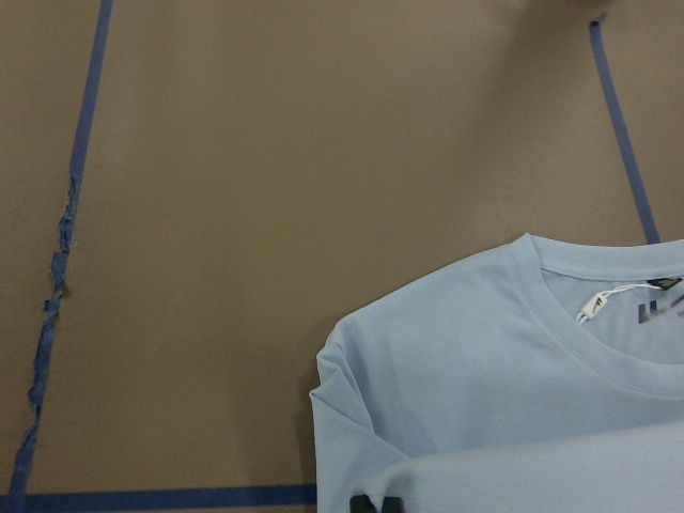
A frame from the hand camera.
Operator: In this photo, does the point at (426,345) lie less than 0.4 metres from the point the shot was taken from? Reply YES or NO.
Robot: YES
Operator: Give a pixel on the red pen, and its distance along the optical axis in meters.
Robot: This image doesn't seem to have a red pen in it.
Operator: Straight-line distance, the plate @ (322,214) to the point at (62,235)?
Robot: No plate in view, so I can't say.
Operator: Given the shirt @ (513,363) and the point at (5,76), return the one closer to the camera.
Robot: The shirt @ (513,363)
